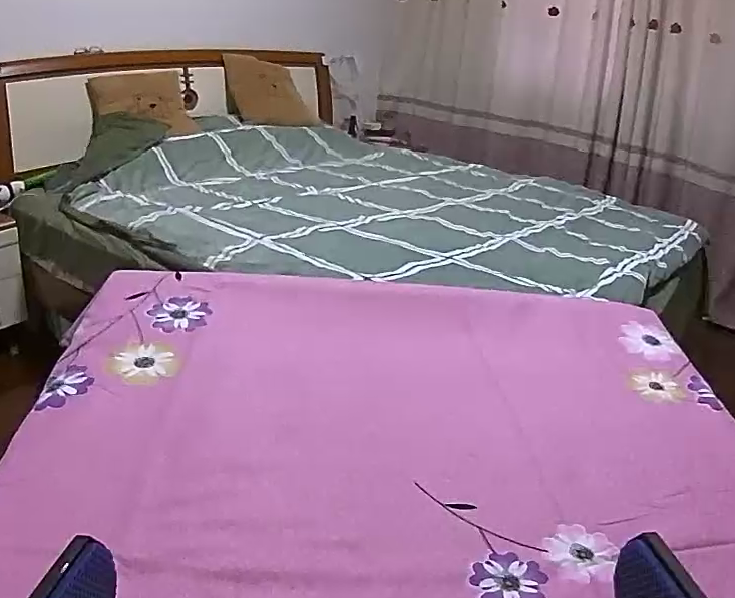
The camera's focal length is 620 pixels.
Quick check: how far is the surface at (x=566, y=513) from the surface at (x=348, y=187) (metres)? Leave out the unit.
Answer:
1.836
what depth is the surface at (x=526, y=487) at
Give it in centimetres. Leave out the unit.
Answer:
40.9
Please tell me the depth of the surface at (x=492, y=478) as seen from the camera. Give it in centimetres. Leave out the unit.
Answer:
41.6
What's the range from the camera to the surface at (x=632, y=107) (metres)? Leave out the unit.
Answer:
2.923
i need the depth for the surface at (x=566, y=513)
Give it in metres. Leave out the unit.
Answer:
0.385
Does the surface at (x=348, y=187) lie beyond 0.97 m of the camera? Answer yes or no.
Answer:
yes
